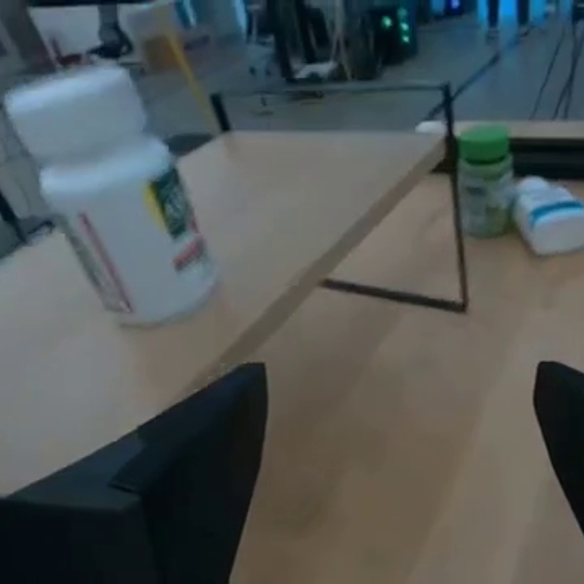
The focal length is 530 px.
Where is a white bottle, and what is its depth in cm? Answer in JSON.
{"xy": [111, 180], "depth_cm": 18.9}
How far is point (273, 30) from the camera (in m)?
4.11
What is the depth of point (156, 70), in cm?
521.7
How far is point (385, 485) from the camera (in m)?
0.31
